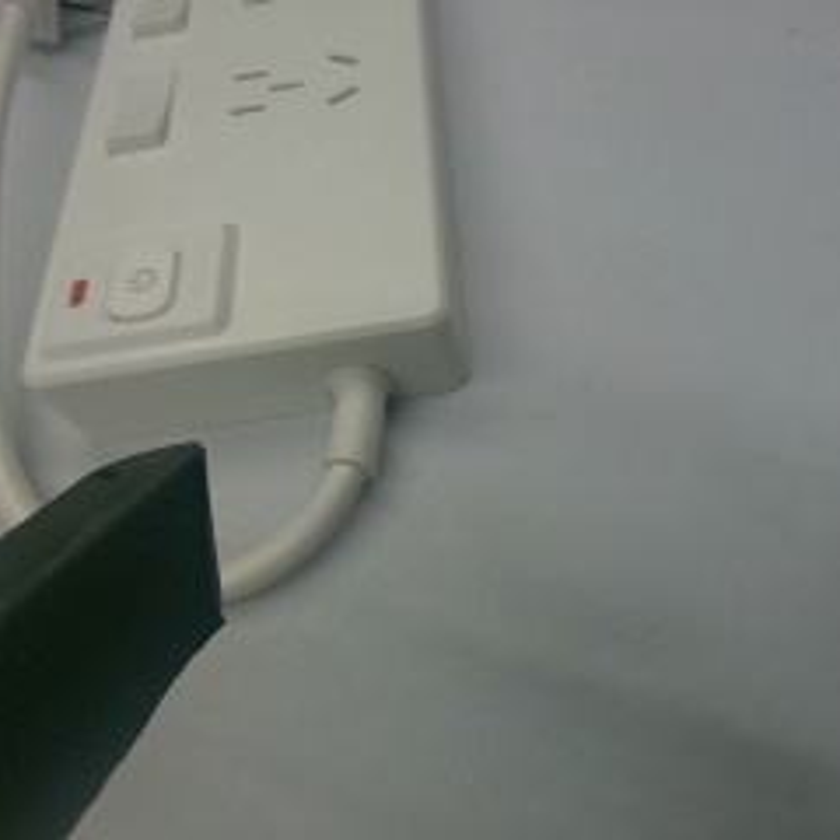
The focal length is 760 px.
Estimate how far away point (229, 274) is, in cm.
15.6
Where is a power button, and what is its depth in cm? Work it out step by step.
Pixel: (145, 271)
Edges: (110, 283), (173, 283)
Span in the image = 173 - 110 = 63 px
True span ≈ 1.3 cm
Depth = focal length · true span / span in the image = 760 · 1.3 / 63 = 15.7 cm
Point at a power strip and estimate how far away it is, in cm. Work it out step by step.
Pixel: (250, 274)
Edges: (61, 226), (440, 182)
Span in the image = √((440 - 61)² + (226 - 182)²) = 382 px
True span ≈ 8.5 cm
Depth = focal length · true span / span in the image = 760 · 8.5 / 382 = 16.9 cm
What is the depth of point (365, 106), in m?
0.180
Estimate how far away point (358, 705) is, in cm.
13.6
